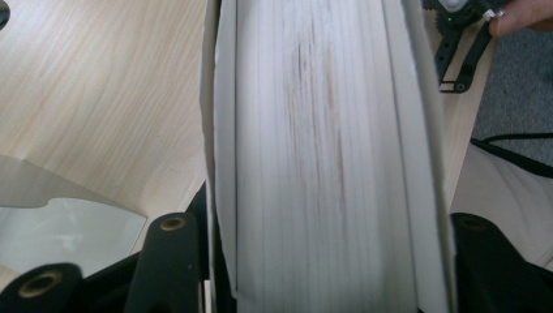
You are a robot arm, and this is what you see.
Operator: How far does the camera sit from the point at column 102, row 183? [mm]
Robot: 266 mm
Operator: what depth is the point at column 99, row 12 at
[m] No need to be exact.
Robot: 0.31 m
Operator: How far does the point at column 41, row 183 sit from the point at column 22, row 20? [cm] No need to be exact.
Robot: 19 cm
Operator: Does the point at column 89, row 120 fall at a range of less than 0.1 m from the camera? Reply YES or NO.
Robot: NO
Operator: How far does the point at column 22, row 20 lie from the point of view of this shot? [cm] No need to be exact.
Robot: 30 cm
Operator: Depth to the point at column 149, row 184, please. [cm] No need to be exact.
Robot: 27 cm
